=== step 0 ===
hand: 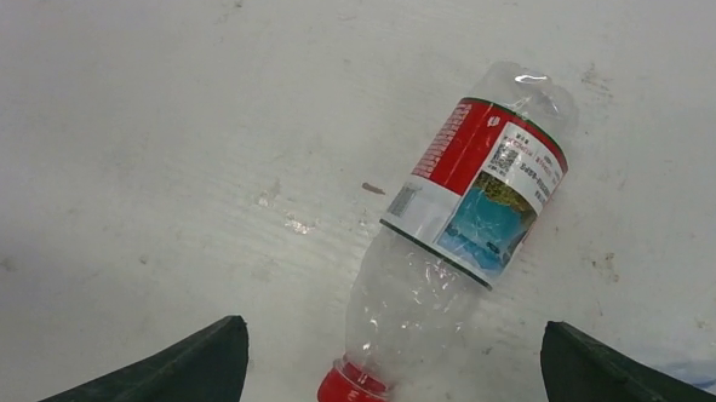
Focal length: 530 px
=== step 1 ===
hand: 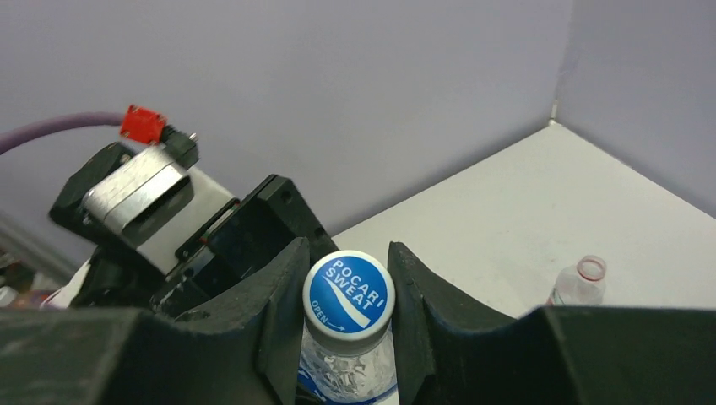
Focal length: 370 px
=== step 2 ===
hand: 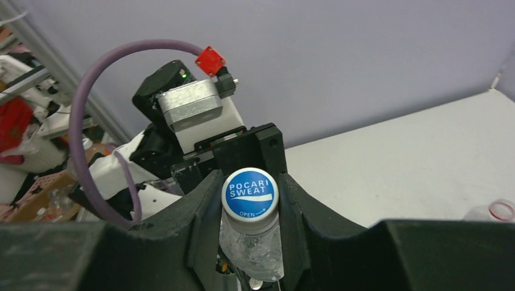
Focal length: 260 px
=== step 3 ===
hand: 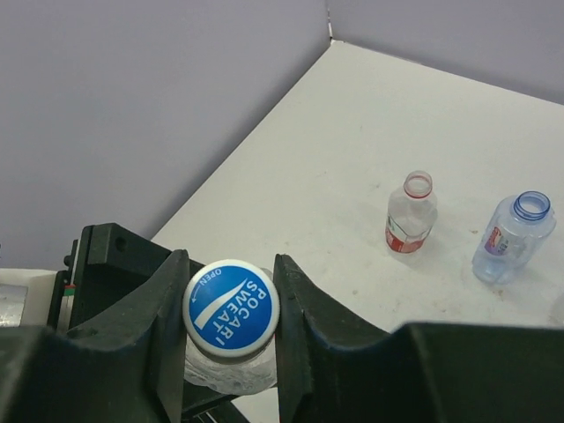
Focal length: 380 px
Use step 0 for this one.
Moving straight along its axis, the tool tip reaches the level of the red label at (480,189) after 3.0 in.
